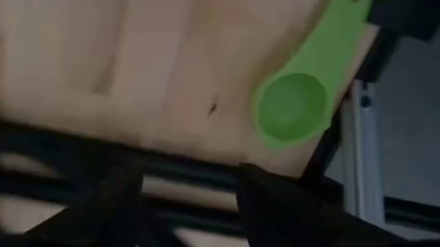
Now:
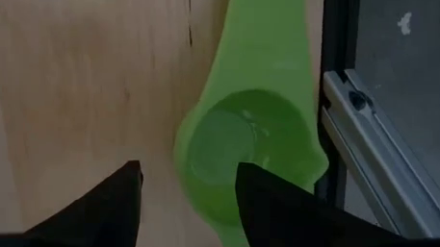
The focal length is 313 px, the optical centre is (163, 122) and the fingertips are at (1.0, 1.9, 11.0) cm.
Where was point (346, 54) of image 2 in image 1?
[374, 73]
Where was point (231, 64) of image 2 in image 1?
[302, 60]
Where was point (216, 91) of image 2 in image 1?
[290, 69]
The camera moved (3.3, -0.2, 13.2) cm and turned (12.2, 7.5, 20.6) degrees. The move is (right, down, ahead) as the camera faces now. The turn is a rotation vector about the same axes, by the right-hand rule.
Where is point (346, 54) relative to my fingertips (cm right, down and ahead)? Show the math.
Same point in image 1: (374, 73)
Lens distortion: small
Corrected for the turn = (374, 73) rotated by (-12.2, -7.5, -20.6) degrees = (298, 83)
Shift in x = 298 - 346 = -48 px
Pixels from centre = 298 - 163 = 135 px
Depth = (focal length · move right - pixels from centre · move ahead) / shift = (313 · 3.3 - 135 · 13.2) / (-48) = (1032.9 - 1782) / (-48) = -749.1 / (-48) = 15.6 cm
Right of the camera = (x - centre x) · depth / focal length = (346 - 163) · 15.6 / 313 = 9.1 cm
Down from the camera = (y - centre y) · depth / focal length = (54 - 122) · 15.6 / 313 = -3.4 cm
Offset = (right, down, depth) - fingertips = (9.1, -3.4, 15.6) - (1.0, 1.9, 11.0) = (8.1, -5.3, 4.6) cm
Between the fingers? no
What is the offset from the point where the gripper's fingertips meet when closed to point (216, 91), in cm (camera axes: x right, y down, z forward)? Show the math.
Same point in image 1: (290, 69)
Lens distortion: small, but there's too little parallax to triangulate reliably
Estimated depth ≈ 12.5 cm
Right of the camera = (x - centre x) · depth / focal length = (216 - 163) · 12.5 / 313 = 2.1 cm
Down from the camera = (y - centre y) · depth / focal length = (91 - 122) · 12.5 / 313 = -1.2 cm
Offset = (right, down, depth) - fingertips = (2.1, -1.2, 12.5) - (1.0, 1.9, 11.0) = (1.1, -3.1, 1.5) cm
Between the fingers? no
